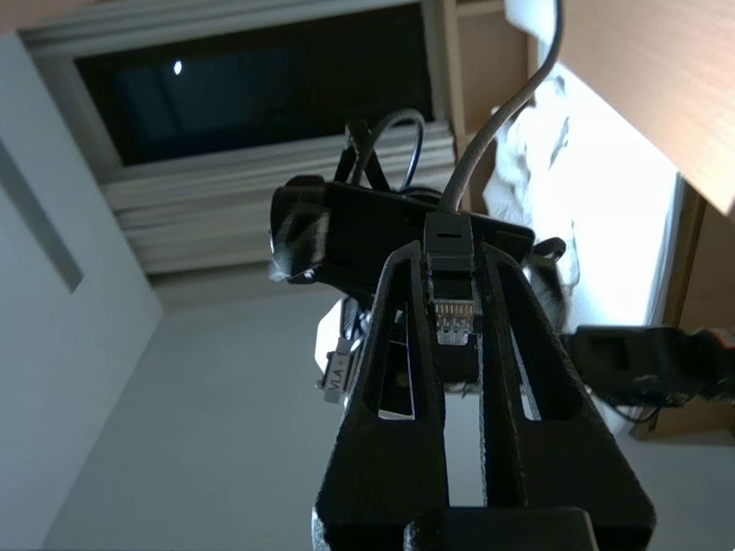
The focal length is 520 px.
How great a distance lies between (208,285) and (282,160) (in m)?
0.93

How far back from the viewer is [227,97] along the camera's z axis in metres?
2.69

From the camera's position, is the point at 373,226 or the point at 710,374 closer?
the point at 373,226

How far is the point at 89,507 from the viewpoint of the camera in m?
2.21

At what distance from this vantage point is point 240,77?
263.5cm

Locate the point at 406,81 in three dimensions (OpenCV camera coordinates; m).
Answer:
(0.192, -0.957, 2.559)

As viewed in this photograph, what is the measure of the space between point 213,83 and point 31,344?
144.8cm

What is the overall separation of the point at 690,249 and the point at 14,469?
2.45 meters

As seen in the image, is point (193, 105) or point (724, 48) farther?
point (193, 105)

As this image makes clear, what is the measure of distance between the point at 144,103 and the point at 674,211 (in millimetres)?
2537

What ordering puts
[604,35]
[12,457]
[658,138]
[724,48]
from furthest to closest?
1. [12,457]
2. [604,35]
3. [658,138]
4. [724,48]

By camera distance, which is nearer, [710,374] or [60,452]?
[710,374]

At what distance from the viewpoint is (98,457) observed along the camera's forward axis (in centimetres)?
239.6

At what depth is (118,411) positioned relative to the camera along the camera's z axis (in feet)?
8.52

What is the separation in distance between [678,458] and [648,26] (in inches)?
72.24

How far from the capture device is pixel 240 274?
3.17 meters

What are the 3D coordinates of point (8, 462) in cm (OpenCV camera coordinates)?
(-134.3, 70.3, 204.3)

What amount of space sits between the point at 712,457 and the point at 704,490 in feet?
0.51

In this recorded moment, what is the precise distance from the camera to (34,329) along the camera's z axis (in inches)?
88.24

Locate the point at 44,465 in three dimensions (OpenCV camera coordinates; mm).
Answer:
(-1298, 769, 2186)

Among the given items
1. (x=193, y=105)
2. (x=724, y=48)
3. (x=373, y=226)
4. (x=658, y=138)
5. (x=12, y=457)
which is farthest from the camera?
(x=193, y=105)

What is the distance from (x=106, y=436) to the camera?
2492 millimetres

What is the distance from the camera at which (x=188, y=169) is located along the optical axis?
279.9 cm
